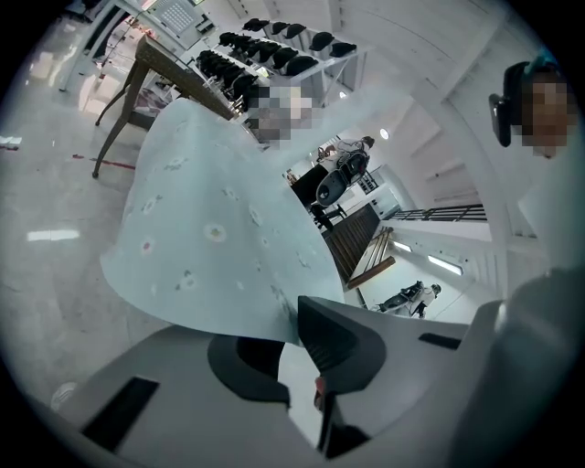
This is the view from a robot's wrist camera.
Q1. Which of these is closer to the viewer: the surface at 377,303 or the surface at 233,119?
A1. surface at 233,119

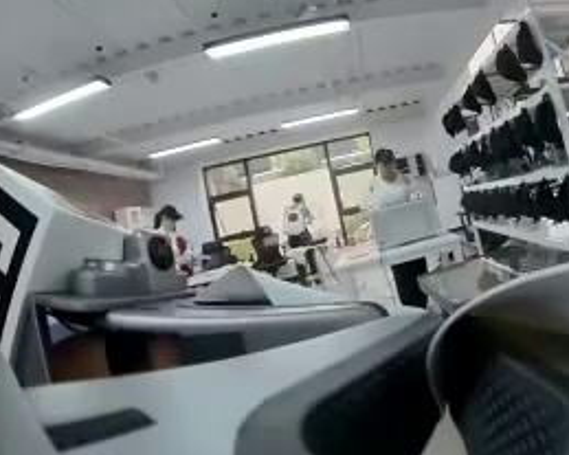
Q2. Which of these is closer to the viewer: the surface at 225,64 or the surface at 337,150?
A2. surface at 225,64

